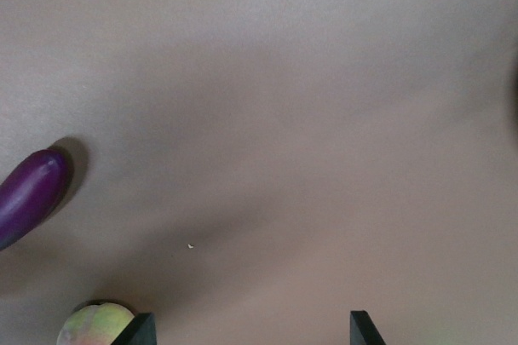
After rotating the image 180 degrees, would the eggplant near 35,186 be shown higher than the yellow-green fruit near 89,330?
no

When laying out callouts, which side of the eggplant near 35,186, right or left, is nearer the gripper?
right

